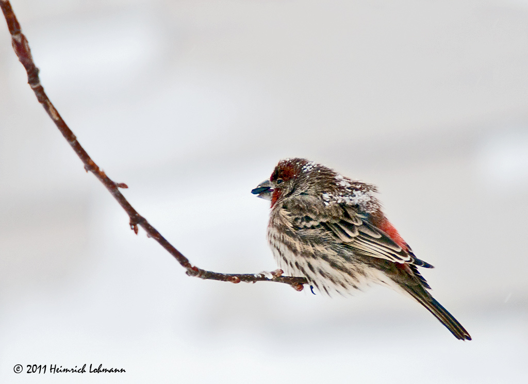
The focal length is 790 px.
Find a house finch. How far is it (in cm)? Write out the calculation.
Location: (340, 235)
Endpoints: (265, 180), (469, 337)
Apparent span = sqrt((469 - 265)^2 + (337 - 180)^2) = 257 px
Physical span ≈ 12.5 cm
Depth = focal length * physical span / apparent span = 790 * 12.5 / 257 = 38.4 cm
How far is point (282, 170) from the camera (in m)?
0.402
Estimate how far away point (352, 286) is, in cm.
38.2
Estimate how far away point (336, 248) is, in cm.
37.8
